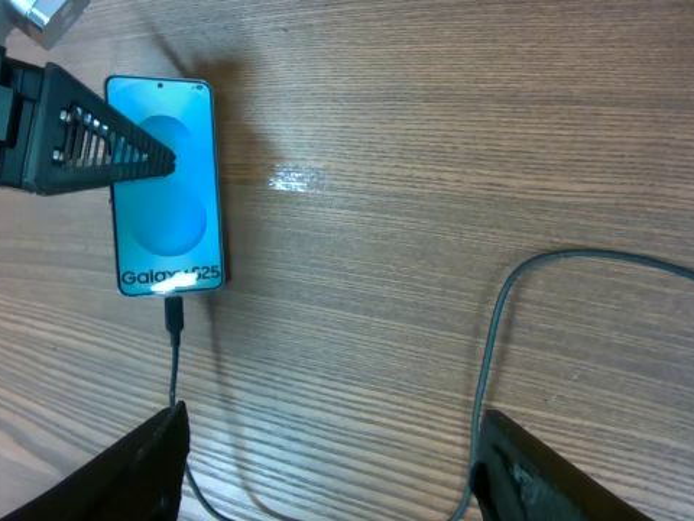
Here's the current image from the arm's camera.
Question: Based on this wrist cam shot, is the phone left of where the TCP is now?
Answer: yes

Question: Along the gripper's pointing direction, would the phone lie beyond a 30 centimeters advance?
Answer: no

